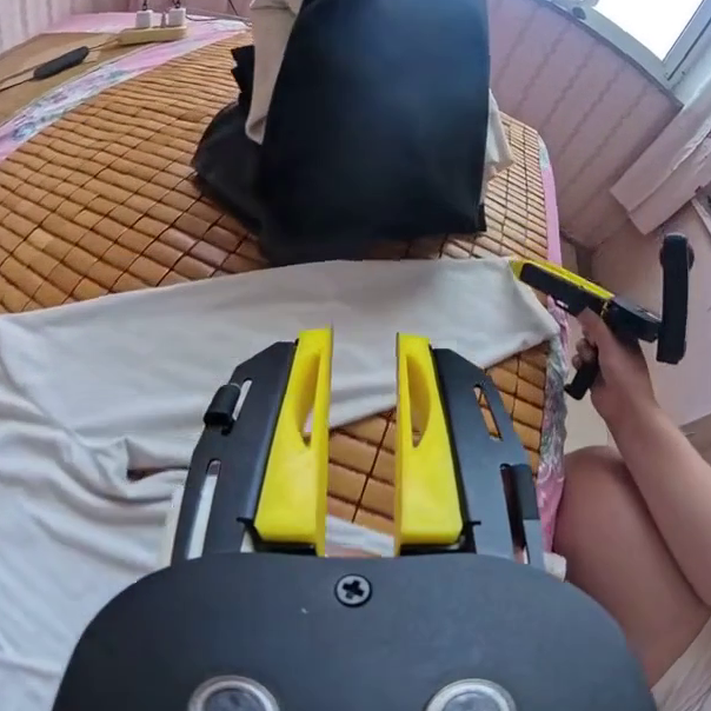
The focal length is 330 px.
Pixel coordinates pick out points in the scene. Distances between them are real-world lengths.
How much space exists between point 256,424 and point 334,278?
24.4cm

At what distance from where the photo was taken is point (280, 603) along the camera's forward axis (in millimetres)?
46

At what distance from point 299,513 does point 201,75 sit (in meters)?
0.738

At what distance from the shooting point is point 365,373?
0.929 feet

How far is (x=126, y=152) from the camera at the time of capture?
1.093 feet

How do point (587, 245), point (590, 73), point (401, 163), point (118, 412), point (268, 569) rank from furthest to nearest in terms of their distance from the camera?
point (587, 245) > point (590, 73) > point (401, 163) > point (118, 412) > point (268, 569)

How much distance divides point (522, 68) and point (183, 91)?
1217 millimetres

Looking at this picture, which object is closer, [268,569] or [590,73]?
[268,569]

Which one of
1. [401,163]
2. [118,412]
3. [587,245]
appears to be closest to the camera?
[118,412]

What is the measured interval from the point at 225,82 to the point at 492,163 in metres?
0.502

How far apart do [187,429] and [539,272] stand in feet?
1.201

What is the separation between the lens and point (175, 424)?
0.735 ft

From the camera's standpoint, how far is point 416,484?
0.071 m

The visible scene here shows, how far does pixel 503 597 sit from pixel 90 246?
15.95 inches

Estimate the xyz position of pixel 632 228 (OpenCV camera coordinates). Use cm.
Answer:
(128.3, -56.3, 113.2)

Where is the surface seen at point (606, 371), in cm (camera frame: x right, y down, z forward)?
(24.8, 2.0, 27.2)

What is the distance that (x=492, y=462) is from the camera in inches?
2.94

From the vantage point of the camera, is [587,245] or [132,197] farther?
[587,245]

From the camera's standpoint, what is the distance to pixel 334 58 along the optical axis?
0.205 metres

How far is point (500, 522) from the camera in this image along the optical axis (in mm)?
63

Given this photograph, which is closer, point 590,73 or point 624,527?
point 624,527

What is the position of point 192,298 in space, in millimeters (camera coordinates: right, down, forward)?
(-144, -48, 270)

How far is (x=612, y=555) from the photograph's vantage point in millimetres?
227
